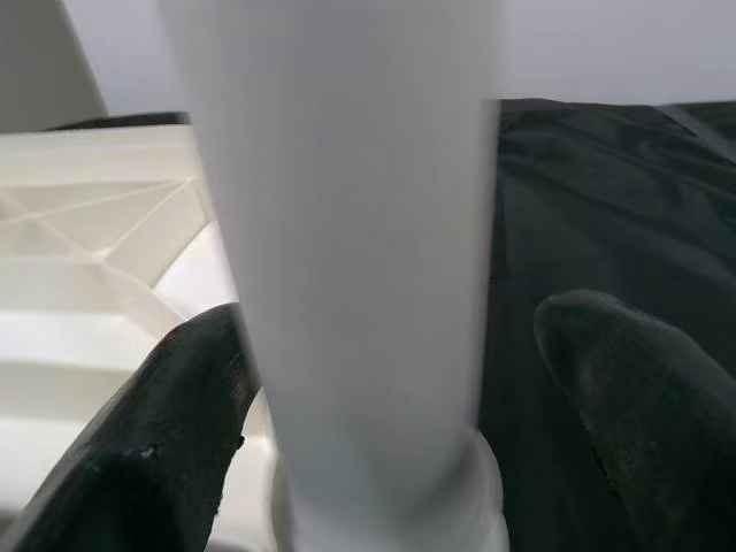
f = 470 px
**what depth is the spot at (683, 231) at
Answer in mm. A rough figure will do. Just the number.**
321

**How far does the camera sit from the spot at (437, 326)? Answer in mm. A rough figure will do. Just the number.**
63

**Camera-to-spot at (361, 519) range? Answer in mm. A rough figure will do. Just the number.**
84

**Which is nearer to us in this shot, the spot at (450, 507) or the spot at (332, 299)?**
spot at (332, 299)

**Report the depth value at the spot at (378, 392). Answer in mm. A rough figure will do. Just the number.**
69

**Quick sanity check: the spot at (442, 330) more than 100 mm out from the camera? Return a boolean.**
false

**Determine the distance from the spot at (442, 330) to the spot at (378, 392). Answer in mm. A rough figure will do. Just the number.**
14

